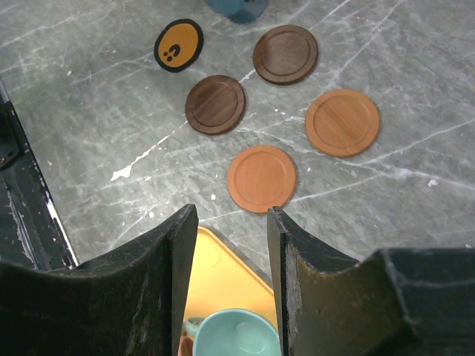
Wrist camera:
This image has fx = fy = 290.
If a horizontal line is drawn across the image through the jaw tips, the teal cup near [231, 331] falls below it.
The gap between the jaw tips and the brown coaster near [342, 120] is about 0.267 meters.
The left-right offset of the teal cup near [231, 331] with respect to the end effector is 0.010 meters to the left.
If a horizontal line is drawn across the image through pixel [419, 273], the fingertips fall above it.
